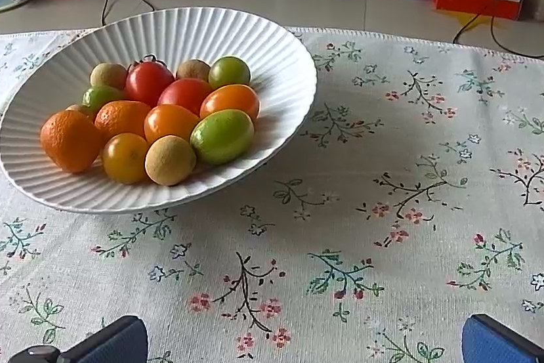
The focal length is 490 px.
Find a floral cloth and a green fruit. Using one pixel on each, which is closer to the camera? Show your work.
Floral cloth: pixel (445, 184), depth: about 30.1 cm
Green fruit: pixel (222, 134), depth: about 24.9 cm
Compare the depths: 24.9 < 30.1
Closer to the camera: green fruit
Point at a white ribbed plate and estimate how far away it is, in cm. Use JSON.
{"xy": [171, 33], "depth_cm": 35.3}
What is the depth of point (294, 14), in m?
1.106
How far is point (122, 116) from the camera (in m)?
0.269
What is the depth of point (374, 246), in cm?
26.7
